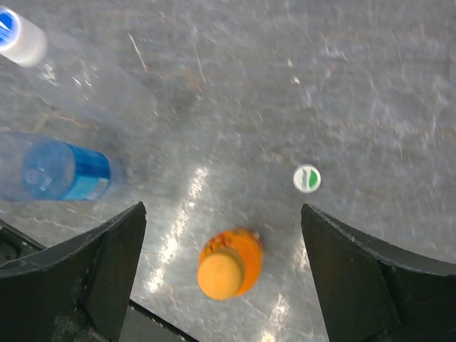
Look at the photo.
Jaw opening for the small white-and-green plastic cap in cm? Side to side, the width of the small white-and-green plastic cap is about 3.2 cm.
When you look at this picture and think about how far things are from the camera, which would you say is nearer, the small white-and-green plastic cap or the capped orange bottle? Comparing the small white-and-green plastic cap with the capped orange bottle, the nearer to the camera is the capped orange bottle.
